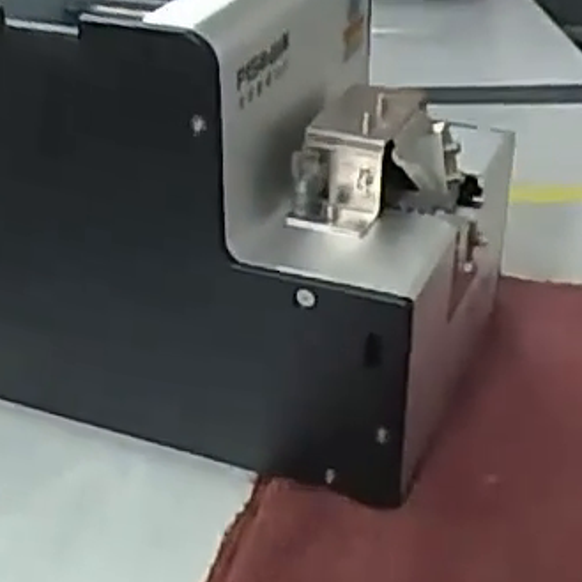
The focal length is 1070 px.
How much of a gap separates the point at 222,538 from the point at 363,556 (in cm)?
4.2

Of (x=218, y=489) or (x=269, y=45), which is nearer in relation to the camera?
(x=269, y=45)

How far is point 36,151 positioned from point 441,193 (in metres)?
0.13

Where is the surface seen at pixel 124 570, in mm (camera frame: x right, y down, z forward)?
(-50, 83, 317)

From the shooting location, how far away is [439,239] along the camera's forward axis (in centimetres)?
32.1

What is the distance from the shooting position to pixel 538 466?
13.31 inches

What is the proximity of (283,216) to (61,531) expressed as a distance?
4.74 inches

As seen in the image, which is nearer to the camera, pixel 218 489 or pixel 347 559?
pixel 347 559

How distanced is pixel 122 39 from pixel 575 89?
419mm

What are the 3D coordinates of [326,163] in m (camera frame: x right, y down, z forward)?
(0.011, -0.039, 0.327)

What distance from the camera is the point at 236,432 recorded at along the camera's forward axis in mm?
344

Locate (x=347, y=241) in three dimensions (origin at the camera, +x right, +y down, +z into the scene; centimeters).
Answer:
(1.6, -1.4, 31.4)

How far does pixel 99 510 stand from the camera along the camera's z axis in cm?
33.8

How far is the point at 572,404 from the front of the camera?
36.4 centimetres

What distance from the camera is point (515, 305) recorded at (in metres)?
0.43

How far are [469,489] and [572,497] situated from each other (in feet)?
0.10

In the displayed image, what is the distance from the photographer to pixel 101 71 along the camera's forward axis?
0.957 feet

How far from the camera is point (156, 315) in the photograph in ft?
1.14

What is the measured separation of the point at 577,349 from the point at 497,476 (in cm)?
7.7

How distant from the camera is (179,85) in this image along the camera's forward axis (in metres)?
0.28
